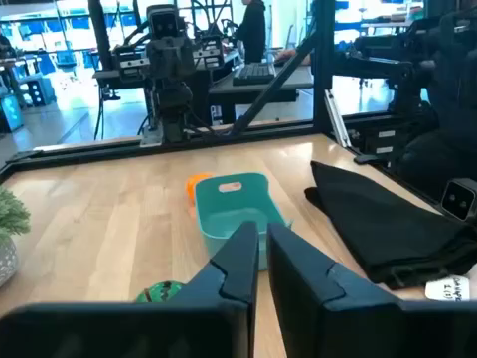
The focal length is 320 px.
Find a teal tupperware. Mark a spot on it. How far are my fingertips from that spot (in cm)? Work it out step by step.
Where the fingertips would meet: pixel (264, 238), depth: about 11.0 cm
Teal tupperware: pixel (233, 198), depth: about 48.2 cm
Ahead = object depth - fingertip depth = 48.2 - 11.0 = 37.2 cm
Right of the fingertips: about -1.2 cm
Down from the fingertips: about 0.6 cm
Distance = sqrt(ahead^2 + right^2 + down^2) = sqrt(37.2^2 + (-1.2)^2 + 0.6^2) = 37.2 cm
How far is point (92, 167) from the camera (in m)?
0.71
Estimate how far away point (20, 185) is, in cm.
64.7
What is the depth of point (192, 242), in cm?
43.2
